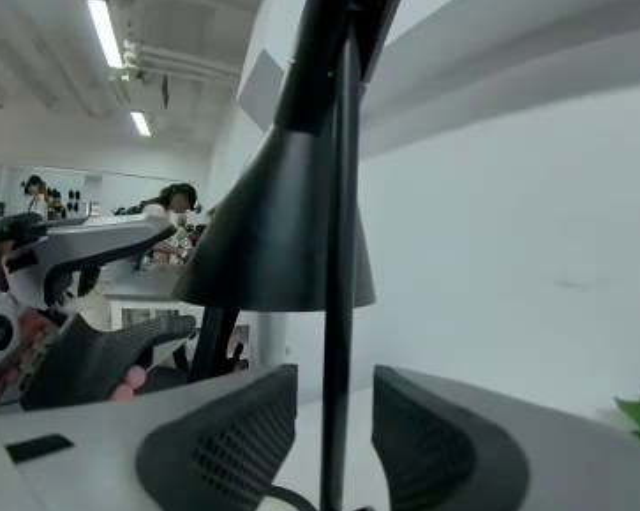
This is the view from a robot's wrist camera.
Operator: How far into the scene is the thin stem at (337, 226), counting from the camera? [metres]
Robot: 0.109
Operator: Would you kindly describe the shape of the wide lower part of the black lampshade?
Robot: It is shaped like a cone that widens towards the bottom.
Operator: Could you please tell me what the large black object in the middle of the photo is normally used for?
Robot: It looks like a lamp, which is normally used to give light.
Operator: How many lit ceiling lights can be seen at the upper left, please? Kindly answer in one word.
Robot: Two
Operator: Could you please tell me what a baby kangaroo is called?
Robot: A joey
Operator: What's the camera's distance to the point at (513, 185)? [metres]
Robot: 0.368
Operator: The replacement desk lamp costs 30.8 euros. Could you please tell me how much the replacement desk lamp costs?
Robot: 30.8 euros
